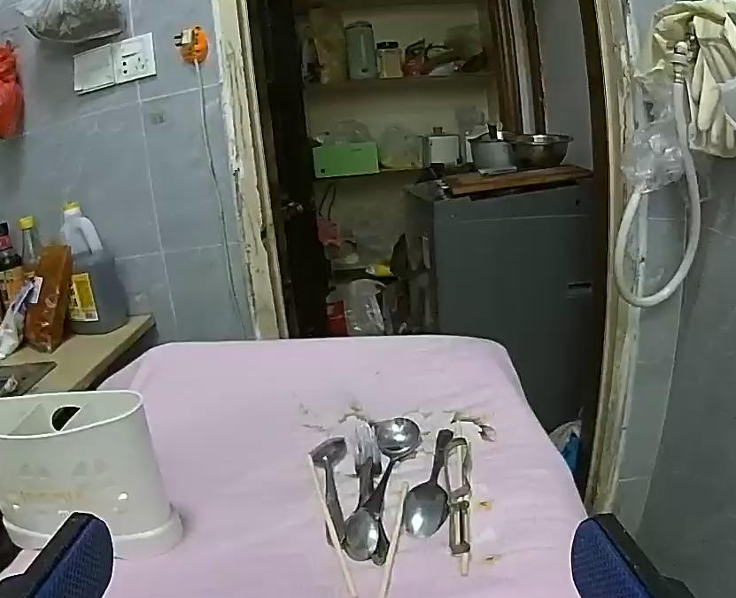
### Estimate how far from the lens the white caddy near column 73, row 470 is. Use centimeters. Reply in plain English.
From where the picture was taken, the white caddy near column 73, row 470 is about 35.8 cm away.

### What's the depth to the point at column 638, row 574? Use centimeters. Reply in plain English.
The point at column 638, row 574 sits 7.8 cm from the camera.

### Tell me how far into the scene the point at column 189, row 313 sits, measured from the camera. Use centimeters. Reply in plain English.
From the viewpoint of this photo, the point at column 189, row 313 is 103.3 cm away.

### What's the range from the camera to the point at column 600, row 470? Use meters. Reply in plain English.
Seen from the camera, the point at column 600, row 470 lies at a depth of 1.147 m.

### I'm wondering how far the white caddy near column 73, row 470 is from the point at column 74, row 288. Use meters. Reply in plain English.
The actual distance between the point at column 74, row 288 and the white caddy near column 73, row 470 is close to 0.659 m.

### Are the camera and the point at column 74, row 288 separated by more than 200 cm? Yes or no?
No

